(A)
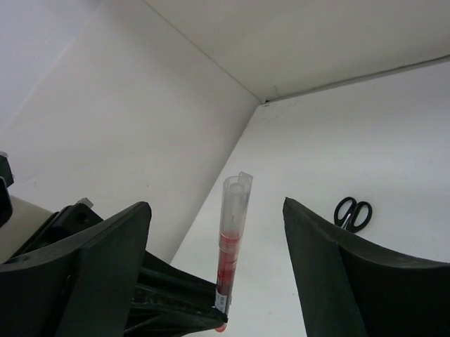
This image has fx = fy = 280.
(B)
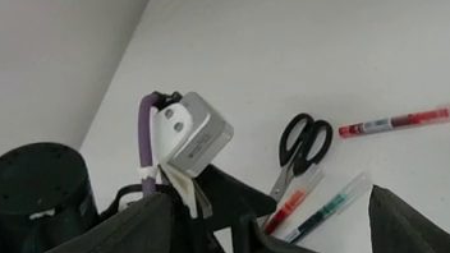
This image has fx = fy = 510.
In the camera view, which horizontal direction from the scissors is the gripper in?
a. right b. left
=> b
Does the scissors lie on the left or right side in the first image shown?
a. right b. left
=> a
